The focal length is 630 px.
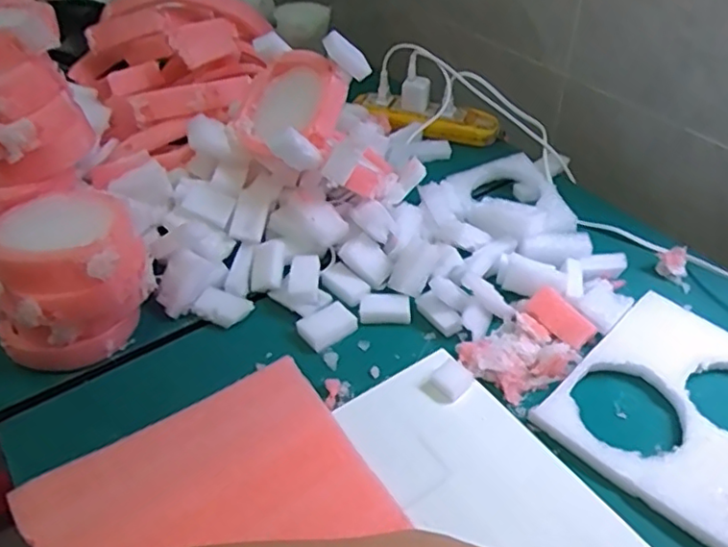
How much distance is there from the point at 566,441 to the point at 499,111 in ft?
1.43

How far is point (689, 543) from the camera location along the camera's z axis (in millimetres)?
395

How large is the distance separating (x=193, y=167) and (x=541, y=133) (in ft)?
1.27

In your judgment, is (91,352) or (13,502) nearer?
(13,502)

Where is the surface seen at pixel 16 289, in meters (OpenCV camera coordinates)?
(-0.249, 0.012, 0.464)

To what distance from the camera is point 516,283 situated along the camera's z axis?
55.5 centimetres

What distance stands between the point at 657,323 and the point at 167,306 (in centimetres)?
40.9

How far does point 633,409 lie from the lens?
472 mm

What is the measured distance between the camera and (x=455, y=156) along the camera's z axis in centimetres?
74.6

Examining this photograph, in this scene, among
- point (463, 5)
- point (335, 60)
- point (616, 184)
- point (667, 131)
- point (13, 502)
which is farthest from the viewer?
point (463, 5)

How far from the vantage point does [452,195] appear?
0.64m

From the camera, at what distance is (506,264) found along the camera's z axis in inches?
22.15

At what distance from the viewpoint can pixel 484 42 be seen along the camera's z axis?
0.93 m

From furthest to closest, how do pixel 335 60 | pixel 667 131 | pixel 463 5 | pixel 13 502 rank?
pixel 463 5, pixel 667 131, pixel 335 60, pixel 13 502

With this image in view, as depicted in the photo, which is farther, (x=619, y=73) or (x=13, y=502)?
(x=619, y=73)

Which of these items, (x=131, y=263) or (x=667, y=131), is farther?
(x=667, y=131)

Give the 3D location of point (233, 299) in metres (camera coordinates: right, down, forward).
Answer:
(-0.113, 0.023, 0.557)

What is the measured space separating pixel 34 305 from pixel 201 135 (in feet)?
0.71

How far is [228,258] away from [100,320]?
128 mm

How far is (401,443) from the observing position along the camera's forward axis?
0.45m

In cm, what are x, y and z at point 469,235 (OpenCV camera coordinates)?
(9.6, -3.5, 57.0)

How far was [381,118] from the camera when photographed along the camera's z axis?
76.4cm

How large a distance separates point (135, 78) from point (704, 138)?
0.64 metres
